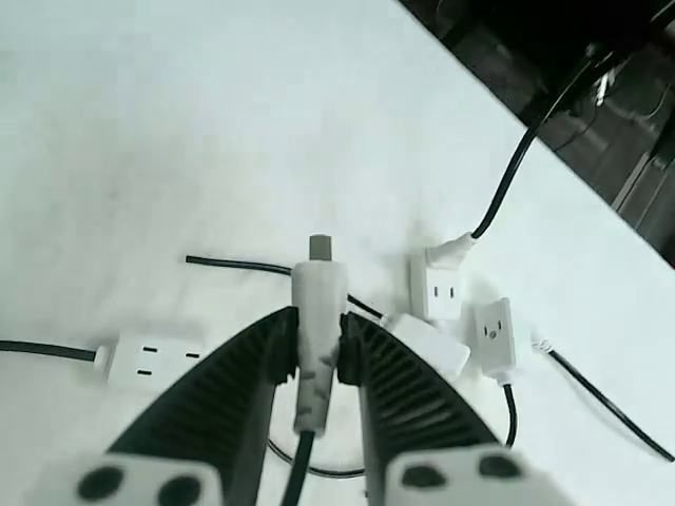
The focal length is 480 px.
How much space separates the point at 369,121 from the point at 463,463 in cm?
32.9

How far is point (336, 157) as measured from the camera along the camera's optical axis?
35.9 centimetres

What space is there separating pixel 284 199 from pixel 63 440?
0.628ft

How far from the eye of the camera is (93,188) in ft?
0.993

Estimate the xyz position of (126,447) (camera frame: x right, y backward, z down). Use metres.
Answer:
(-0.035, -0.082, 0.034)

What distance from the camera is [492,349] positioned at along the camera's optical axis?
318 mm

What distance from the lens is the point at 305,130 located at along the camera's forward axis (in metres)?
0.361

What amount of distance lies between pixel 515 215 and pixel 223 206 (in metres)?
0.230

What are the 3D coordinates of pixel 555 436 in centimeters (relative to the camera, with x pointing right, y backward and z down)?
(15.4, -33.2, 13.1)

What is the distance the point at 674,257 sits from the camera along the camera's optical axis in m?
1.389

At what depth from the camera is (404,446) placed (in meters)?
0.086

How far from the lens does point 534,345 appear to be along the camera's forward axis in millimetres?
348

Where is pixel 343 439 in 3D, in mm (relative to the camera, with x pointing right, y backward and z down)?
(7, -291, 117)

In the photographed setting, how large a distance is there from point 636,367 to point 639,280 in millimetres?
73

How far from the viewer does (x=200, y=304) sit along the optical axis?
29.5 centimetres

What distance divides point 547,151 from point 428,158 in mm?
118

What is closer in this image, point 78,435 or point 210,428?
point 210,428

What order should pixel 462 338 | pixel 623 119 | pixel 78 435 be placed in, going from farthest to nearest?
pixel 623 119 → pixel 462 338 → pixel 78 435

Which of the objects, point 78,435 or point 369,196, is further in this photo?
point 369,196

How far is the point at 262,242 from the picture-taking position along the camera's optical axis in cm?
32.0

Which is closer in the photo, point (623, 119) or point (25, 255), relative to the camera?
point (25, 255)

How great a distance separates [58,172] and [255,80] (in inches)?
5.98

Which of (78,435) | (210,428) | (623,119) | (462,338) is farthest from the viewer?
(623,119)
